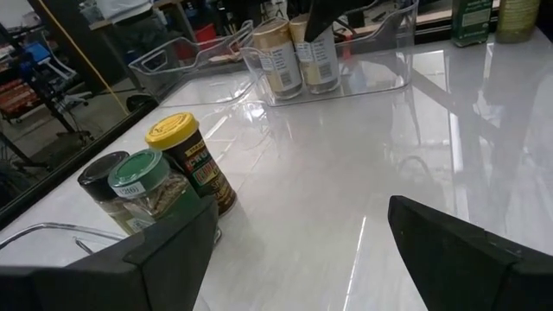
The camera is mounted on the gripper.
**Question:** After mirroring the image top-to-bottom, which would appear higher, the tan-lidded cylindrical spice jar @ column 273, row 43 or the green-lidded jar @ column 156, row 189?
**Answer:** The green-lidded jar.

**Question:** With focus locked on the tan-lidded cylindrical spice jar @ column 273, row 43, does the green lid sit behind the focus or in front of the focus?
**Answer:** In front of the focus.

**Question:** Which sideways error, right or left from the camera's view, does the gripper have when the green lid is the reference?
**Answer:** Right.

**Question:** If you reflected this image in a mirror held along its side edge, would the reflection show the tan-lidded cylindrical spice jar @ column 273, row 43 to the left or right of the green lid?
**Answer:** Left.

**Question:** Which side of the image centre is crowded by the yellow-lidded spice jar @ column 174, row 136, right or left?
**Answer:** Left.

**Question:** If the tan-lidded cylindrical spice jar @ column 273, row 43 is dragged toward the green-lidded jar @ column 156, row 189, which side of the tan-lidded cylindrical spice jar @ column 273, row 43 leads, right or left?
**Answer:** Left.

